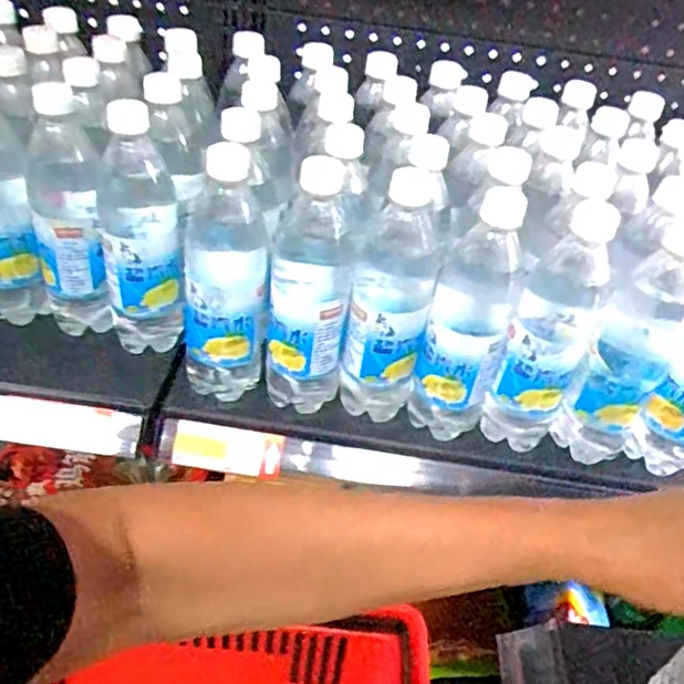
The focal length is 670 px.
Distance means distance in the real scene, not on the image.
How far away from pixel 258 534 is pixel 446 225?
1.192ft

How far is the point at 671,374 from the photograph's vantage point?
1.778 ft

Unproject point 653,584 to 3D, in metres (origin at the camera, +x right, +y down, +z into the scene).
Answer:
(0.146, 0.114, 0.316)

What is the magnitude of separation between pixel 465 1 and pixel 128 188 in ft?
1.294

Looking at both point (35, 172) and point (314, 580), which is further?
point (35, 172)

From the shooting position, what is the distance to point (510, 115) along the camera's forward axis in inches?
27.20

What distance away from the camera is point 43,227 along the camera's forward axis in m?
0.568

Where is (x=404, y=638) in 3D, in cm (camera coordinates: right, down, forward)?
(6.0, 28.5, 64.9)

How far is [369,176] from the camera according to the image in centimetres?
62.6

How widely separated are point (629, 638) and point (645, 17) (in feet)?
1.884

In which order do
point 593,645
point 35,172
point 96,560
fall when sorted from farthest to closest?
1. point 35,172
2. point 593,645
3. point 96,560

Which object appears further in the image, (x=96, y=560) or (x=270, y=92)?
(x=270, y=92)

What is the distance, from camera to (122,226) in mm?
604

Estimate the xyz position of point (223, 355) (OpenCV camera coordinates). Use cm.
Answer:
(-10.0, 1.2, 56.5)

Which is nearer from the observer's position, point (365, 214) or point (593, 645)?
point (593, 645)

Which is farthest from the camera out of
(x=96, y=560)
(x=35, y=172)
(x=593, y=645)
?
(x=35, y=172)

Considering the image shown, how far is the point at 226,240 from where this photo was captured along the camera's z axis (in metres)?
0.559

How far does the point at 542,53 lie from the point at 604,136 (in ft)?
0.410

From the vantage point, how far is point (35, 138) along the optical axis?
0.539 metres

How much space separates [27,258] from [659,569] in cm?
55.2

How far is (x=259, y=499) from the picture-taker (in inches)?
13.43

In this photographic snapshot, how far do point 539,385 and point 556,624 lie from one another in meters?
0.182

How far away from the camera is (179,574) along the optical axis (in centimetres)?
32.3
